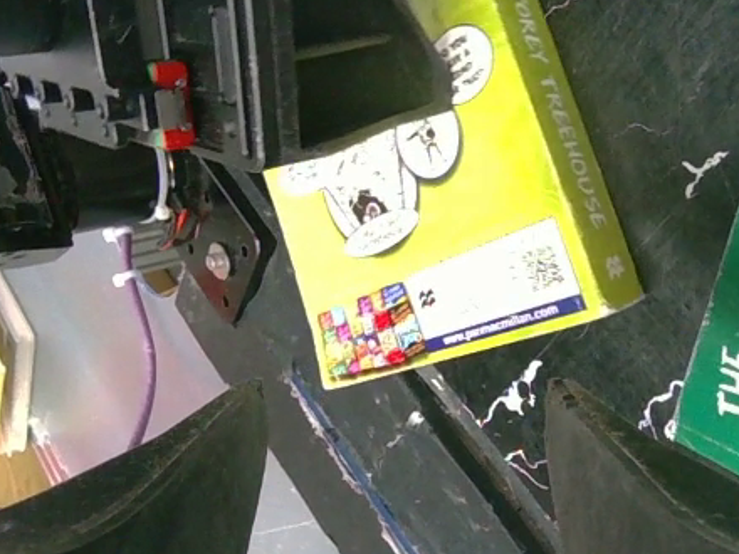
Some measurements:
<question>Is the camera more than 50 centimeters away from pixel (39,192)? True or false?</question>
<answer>false</answer>
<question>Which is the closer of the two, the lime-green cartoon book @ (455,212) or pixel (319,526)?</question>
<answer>the lime-green cartoon book @ (455,212)</answer>
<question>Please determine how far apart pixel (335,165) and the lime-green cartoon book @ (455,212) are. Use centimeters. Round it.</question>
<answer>approximately 6 centimeters</answer>
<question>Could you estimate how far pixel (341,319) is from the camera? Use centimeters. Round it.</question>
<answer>approximately 28 centimeters</answer>
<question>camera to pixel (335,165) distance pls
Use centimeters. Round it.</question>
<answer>approximately 27 centimeters</answer>
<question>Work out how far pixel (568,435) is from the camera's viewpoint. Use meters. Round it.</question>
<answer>approximately 0.12 meters</answer>
